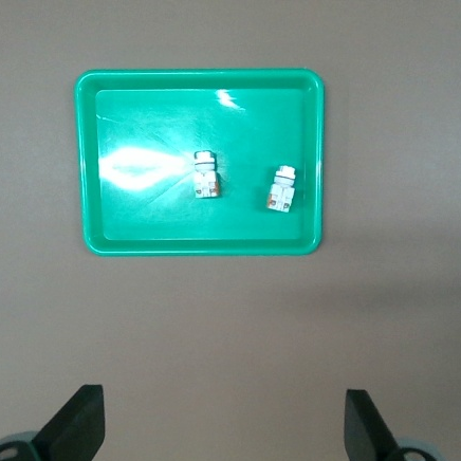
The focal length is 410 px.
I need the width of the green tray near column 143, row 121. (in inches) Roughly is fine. 13 inches
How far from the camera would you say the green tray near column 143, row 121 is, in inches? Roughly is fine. 23 inches
